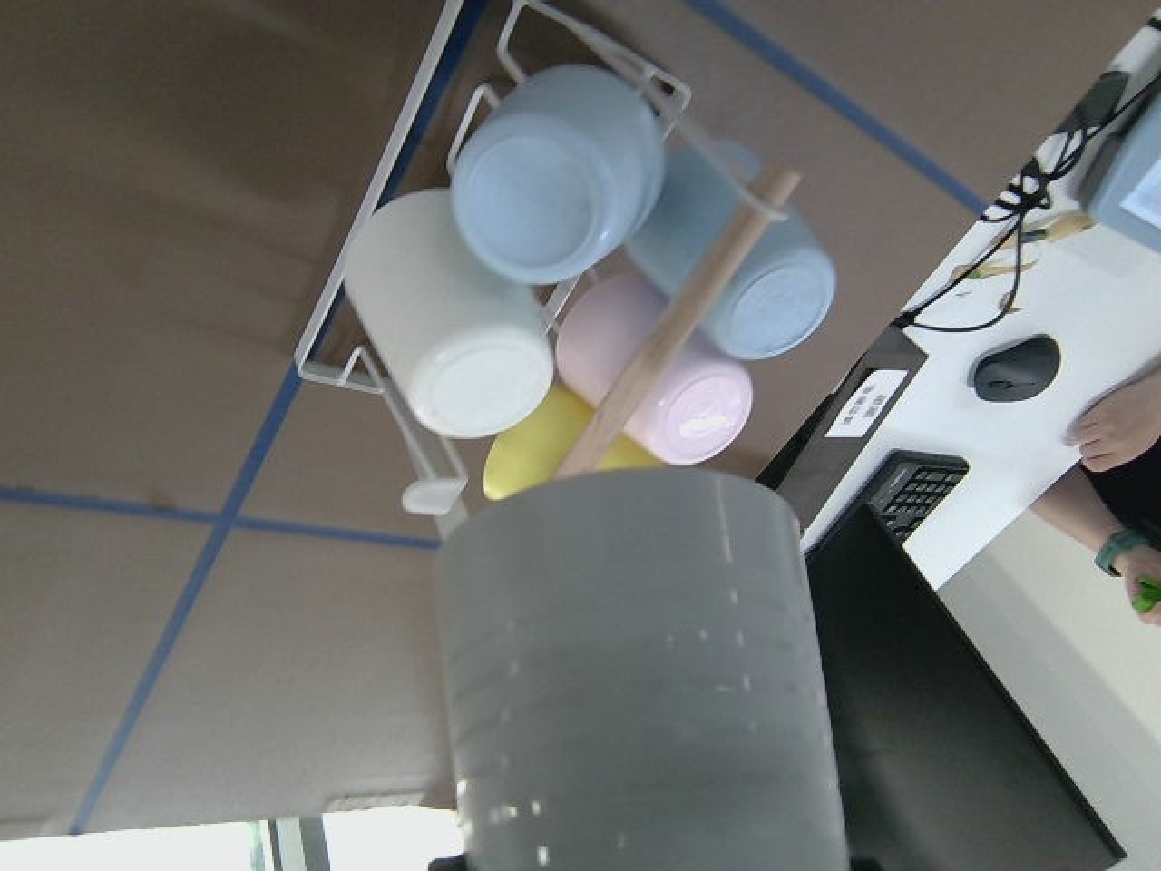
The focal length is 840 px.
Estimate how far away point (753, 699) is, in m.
0.118
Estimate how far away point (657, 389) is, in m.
0.364
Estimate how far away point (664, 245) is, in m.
0.365
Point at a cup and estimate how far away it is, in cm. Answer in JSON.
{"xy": [454, 327], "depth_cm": 29.7}
